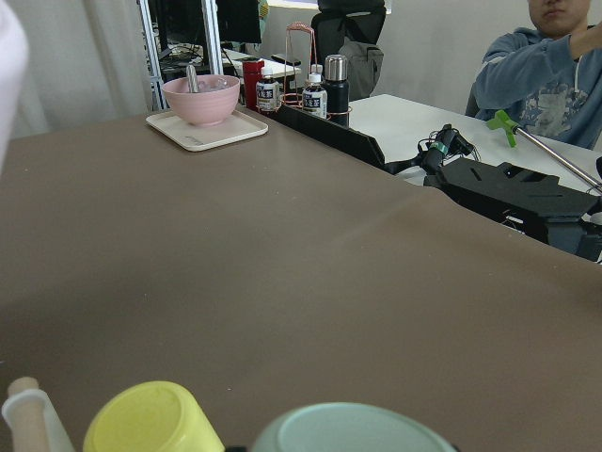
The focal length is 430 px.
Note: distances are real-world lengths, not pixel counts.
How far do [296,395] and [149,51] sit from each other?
174.0cm

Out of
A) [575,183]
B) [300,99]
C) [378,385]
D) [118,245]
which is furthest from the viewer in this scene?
[300,99]

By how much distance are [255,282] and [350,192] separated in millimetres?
291

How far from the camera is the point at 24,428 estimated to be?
7.83 inches

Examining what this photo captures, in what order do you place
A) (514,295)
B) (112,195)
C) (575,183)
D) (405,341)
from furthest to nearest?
(575,183)
(112,195)
(514,295)
(405,341)

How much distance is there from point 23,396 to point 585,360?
0.487m

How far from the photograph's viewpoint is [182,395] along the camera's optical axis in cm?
22.7

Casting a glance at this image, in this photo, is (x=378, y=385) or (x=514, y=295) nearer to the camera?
(x=378, y=385)

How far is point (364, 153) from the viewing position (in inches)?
35.44

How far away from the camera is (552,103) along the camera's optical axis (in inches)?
52.75

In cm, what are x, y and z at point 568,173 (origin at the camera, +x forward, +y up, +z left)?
(99.8, 11.7, -61.3)

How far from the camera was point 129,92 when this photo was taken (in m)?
1.782

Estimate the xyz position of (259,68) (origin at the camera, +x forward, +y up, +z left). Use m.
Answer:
(1.214, 0.436, 0.120)

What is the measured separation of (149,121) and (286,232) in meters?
0.683

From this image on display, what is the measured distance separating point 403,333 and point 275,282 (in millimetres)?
177

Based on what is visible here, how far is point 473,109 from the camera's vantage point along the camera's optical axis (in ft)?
5.135

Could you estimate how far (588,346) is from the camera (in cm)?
45.8

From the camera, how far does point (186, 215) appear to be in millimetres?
728

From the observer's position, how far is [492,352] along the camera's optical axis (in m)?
0.455

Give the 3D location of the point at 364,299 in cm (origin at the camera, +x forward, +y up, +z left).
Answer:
(53.3, -9.2, -7.6)

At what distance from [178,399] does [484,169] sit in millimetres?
723

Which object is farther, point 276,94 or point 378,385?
point 276,94

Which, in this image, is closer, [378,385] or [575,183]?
[378,385]
